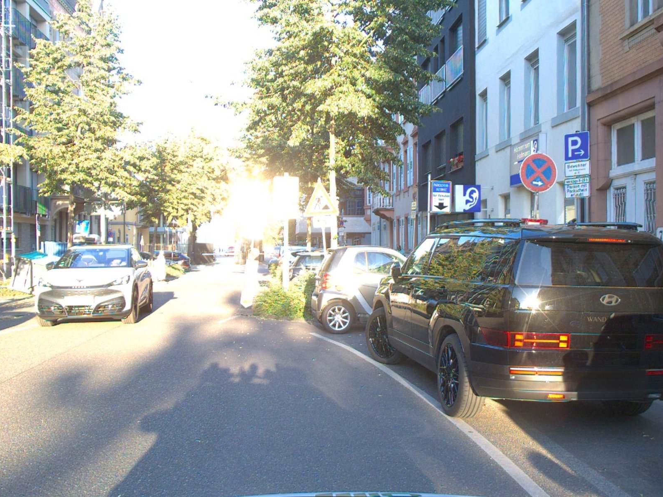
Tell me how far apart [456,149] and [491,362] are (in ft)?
67.8

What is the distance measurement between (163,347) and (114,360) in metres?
1.13

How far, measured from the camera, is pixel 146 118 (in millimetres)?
25480

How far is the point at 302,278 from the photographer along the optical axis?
58.8ft

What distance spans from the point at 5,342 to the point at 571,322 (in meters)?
9.28

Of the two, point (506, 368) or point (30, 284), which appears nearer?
point (506, 368)

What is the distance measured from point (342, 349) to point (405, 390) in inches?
118

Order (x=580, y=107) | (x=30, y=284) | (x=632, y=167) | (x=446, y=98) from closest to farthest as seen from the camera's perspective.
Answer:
(x=632, y=167) → (x=580, y=107) → (x=30, y=284) → (x=446, y=98)

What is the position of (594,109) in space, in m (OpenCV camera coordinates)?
(5.55, -2.79, 14.10)

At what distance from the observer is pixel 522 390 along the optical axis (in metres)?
5.23

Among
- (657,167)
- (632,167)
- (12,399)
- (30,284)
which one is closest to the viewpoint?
(12,399)

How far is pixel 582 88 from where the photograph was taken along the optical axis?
14.6 m

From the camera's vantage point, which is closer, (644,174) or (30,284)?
(644,174)

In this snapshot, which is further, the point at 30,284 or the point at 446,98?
the point at 446,98

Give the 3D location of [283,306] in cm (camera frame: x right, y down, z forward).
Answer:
(-108, 125, 1511)

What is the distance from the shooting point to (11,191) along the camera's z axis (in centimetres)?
3412

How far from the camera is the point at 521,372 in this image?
5.26 meters

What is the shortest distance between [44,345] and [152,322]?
361 cm

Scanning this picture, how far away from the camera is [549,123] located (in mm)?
16546

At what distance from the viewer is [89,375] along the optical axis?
7.88 meters

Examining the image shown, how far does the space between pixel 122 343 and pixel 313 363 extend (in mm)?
3423

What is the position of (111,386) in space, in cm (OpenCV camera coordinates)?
(-237, 142, 723)

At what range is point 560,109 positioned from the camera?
16.0 metres
